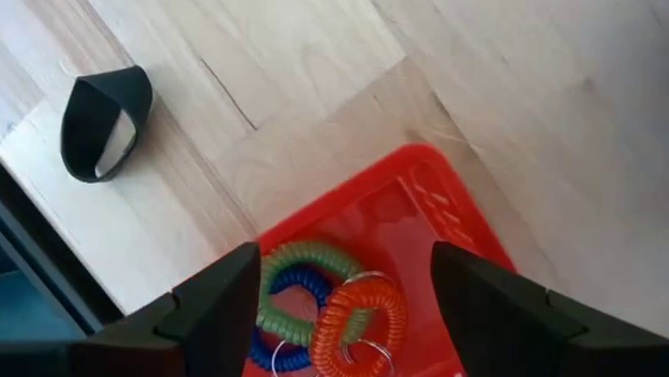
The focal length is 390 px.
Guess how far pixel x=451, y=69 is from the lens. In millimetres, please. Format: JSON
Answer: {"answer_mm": 150}
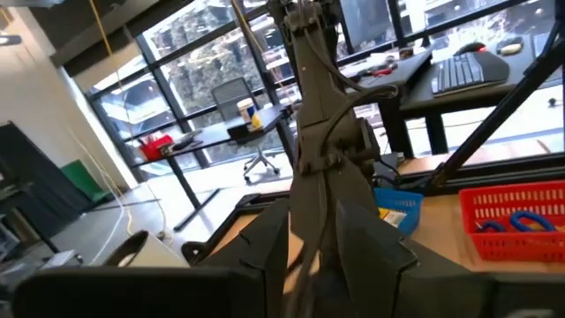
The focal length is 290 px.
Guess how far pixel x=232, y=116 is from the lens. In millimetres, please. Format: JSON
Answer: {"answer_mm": 3422}
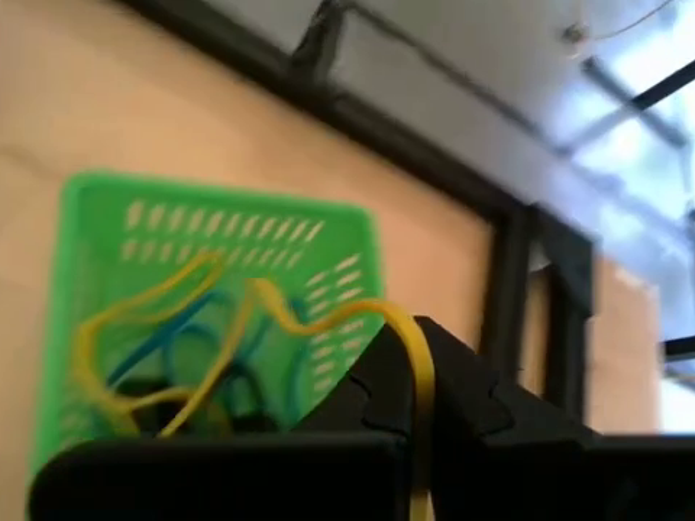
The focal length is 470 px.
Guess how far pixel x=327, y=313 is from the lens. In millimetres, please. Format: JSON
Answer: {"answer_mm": 218}
